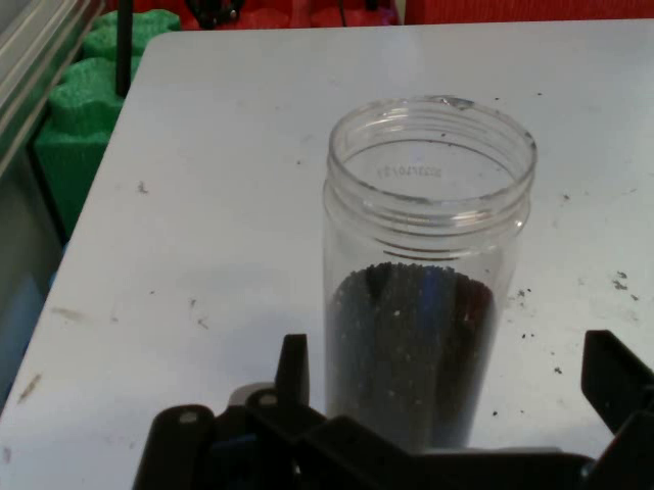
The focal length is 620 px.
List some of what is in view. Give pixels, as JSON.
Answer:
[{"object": "clear jar", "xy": [429, 277]}]

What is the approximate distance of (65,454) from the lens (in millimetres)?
308

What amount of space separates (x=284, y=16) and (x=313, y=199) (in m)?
0.504

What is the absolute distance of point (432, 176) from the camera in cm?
20.7

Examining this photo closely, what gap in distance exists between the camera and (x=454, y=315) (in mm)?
198

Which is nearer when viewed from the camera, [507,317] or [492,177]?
[492,177]

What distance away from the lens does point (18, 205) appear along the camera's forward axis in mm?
803

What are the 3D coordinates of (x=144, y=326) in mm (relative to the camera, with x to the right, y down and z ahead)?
(-109, 48, 371)

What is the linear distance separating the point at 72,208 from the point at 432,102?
0.655 meters

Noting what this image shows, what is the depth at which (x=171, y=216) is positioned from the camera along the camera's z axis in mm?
452

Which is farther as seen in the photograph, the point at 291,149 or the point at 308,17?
the point at 308,17

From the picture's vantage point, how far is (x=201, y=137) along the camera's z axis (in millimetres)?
534

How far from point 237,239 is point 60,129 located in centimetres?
38.8

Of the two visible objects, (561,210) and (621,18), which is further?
(621,18)

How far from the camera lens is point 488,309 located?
0.681 ft

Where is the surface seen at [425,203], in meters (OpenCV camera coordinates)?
(0.027, -0.012, 0.168)

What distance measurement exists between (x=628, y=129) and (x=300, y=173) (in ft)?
0.944

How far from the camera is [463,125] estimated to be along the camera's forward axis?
0.204 m
